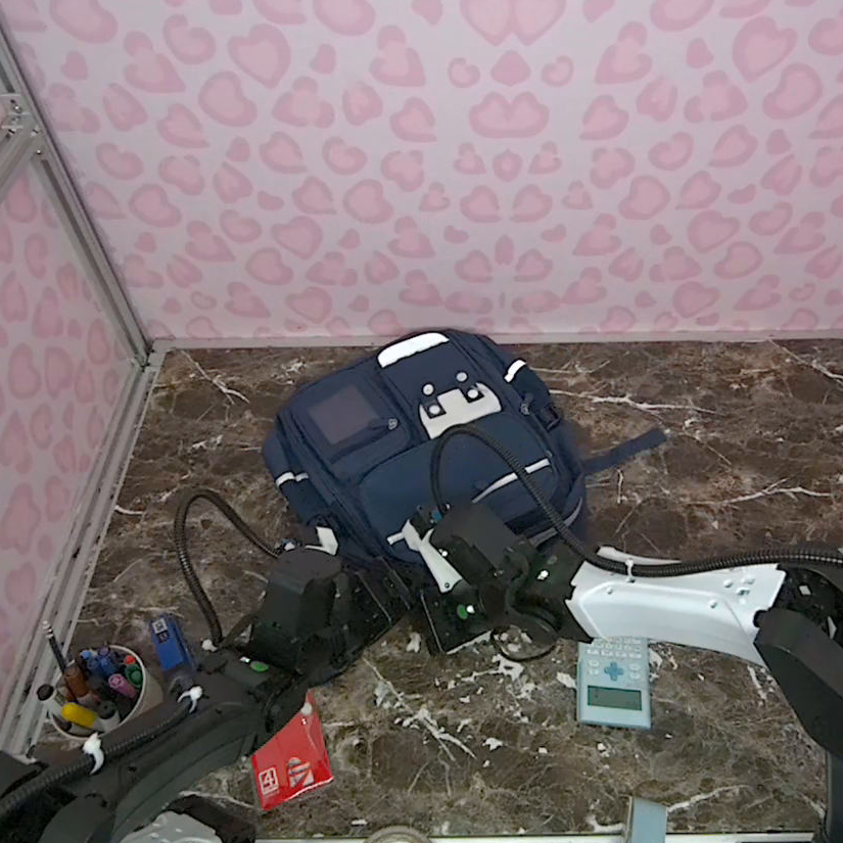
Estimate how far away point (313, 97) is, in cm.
96.2
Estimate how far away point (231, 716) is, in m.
0.589
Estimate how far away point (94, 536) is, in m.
1.035
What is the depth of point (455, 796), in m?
0.810
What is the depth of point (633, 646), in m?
0.889
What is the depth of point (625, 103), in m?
0.975
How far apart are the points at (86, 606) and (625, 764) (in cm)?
67.1
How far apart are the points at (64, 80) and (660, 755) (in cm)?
105.7
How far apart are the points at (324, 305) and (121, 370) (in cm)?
34.7
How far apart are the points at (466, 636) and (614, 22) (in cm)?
71.8
